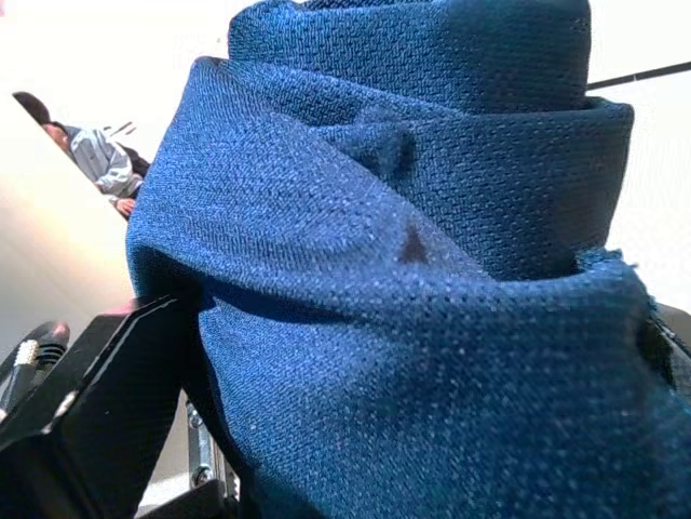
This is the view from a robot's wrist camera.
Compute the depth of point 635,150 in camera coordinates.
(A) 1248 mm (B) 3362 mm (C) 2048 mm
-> (A) 1248 mm
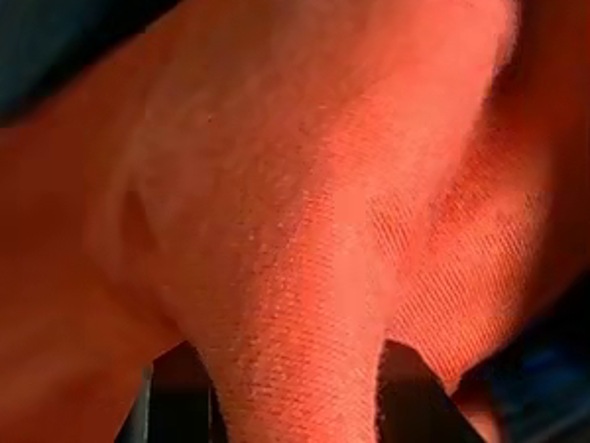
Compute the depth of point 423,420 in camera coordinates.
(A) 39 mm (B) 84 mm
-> (B) 84 mm
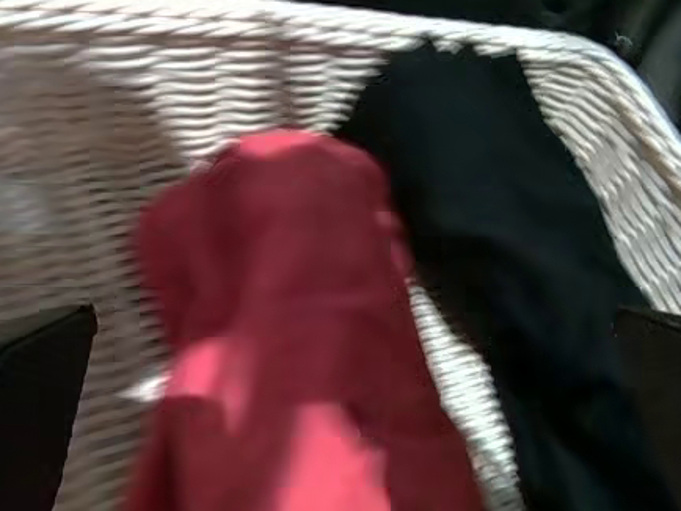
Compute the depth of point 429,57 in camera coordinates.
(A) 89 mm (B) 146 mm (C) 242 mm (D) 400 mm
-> (C) 242 mm
